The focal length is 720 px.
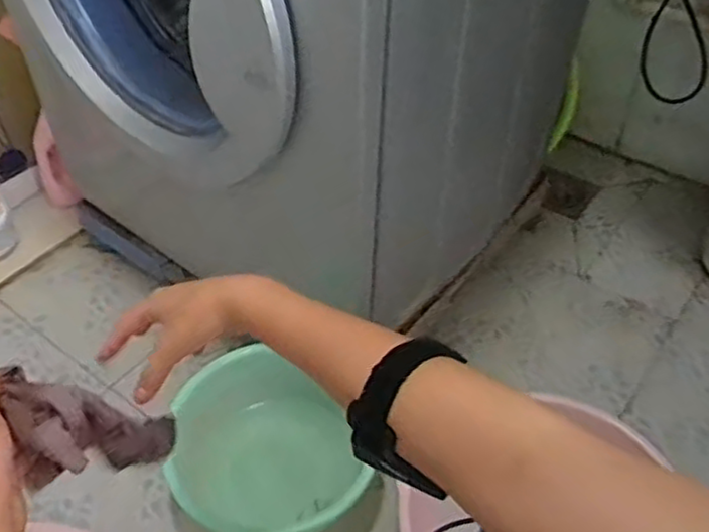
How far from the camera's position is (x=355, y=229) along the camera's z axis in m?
0.78

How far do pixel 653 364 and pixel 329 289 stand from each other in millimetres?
505

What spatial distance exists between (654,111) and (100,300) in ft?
3.47

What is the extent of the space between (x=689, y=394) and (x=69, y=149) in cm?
98.4

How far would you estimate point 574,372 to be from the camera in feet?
3.44

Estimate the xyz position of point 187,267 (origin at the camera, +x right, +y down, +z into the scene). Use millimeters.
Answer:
(-252, 2, 1084)

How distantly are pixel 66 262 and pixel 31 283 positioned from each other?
0.206 ft

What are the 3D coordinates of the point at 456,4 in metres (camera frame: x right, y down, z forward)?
(0.095, -0.245, 0.674)

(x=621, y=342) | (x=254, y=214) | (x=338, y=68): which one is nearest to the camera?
(x=338, y=68)

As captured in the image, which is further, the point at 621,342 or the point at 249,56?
the point at 621,342

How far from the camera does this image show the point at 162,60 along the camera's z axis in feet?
2.87

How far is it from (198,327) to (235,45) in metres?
0.27

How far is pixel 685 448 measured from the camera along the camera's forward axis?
987 mm

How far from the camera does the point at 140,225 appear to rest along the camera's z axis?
3.566ft

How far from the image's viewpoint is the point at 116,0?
863 mm

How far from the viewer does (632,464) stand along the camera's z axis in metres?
0.33

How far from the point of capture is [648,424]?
995 millimetres

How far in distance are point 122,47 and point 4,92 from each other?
437mm

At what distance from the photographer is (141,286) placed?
3.849 feet

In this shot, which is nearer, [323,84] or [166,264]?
[323,84]

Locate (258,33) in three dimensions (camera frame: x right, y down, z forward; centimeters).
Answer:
(-8.3, -19.9, 61.6)

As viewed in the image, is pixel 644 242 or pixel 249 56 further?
pixel 644 242

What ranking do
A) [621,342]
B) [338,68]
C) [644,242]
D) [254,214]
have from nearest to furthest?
[338,68] < [254,214] < [621,342] < [644,242]
